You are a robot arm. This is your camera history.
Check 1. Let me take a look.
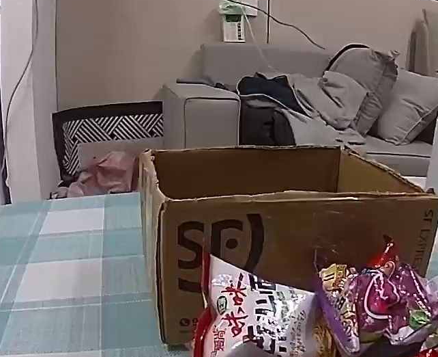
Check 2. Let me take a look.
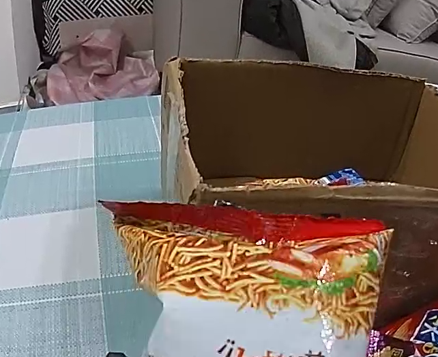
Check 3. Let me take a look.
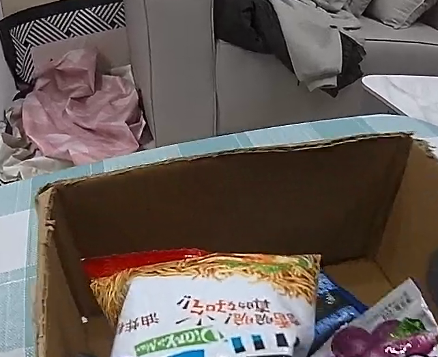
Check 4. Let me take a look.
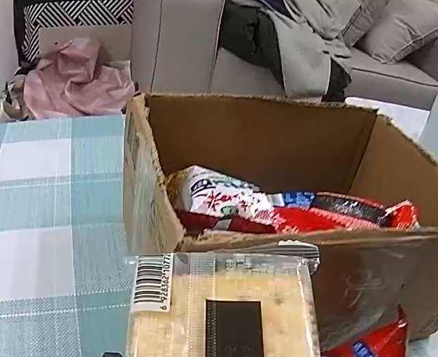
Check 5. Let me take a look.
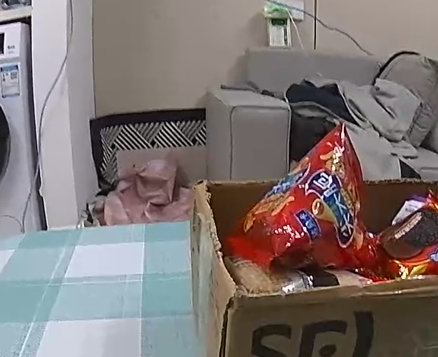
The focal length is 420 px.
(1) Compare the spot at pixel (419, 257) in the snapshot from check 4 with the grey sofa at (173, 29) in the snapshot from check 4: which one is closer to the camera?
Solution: The spot at pixel (419, 257) in the snapshot from check 4.
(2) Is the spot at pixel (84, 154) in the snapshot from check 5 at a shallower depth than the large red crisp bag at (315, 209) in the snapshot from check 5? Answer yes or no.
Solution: No.
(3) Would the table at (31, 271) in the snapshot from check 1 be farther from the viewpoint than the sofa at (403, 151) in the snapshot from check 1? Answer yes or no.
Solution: No.
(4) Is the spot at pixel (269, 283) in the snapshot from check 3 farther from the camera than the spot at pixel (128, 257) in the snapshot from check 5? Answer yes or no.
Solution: No.
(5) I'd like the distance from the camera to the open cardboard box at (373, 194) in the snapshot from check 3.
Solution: 0.26 m.
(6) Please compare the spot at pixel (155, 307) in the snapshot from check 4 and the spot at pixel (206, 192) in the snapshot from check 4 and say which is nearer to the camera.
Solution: The spot at pixel (155, 307) in the snapshot from check 4.
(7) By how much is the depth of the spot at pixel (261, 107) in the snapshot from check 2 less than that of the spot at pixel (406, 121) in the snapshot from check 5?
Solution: 1.43 m.
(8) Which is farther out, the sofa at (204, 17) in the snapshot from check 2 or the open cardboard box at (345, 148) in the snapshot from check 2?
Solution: The sofa.
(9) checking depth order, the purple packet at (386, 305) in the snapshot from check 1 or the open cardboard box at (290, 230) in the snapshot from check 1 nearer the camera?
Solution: The purple packet.
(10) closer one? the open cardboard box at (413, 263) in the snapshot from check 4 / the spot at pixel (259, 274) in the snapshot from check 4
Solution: The spot at pixel (259, 274) in the snapshot from check 4.
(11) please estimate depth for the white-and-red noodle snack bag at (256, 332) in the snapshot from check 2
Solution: 0.09 m.
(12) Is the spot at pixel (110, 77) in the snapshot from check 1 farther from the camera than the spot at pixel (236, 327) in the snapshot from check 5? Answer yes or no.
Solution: Yes.
